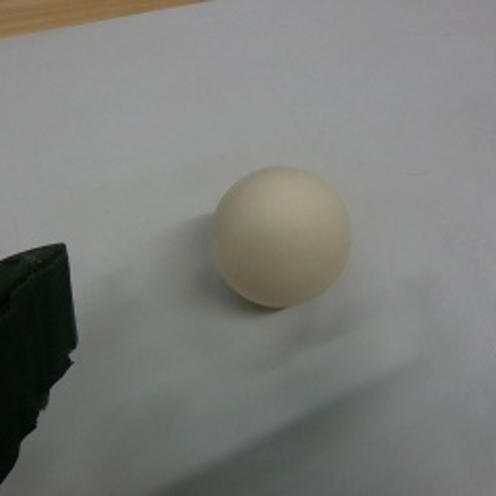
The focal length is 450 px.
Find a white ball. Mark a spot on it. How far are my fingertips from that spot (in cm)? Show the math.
Where the fingertips would meet: pixel (284, 278), depth ~ 11.4 cm
White ball: pixel (280, 222), depth ~ 11.4 cm
Forward = object depth - fingertip depth = 11.4 - 11.4 = 0.0 cm
Right of the fingertips ~ -0.1 cm
Down from the fingertips ~ -1.4 cm
Distance = sqrt(forward**2 + right**2 + down**2) = sqrt(0.0**2 + (-0.1)**2 + (-1.4)**2) = 1.4 cm
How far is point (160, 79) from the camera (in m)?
0.196
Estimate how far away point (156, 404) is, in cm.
12.0
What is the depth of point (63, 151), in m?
0.167
